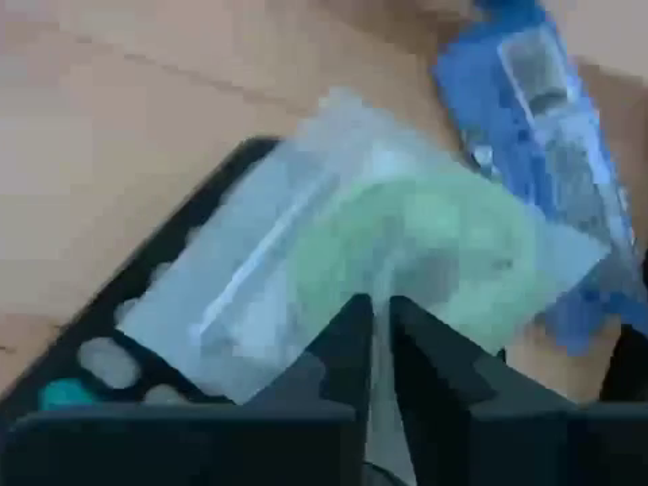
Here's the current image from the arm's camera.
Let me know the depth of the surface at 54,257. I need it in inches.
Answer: Estimated at 6.2 in.
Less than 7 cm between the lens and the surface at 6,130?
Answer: no
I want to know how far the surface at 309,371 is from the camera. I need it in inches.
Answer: About 2.6 in.
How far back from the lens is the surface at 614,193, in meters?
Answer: Approximately 0.151 m.
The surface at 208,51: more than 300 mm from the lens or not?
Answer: no
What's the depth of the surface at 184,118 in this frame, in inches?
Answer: The depth is 6.1 in.
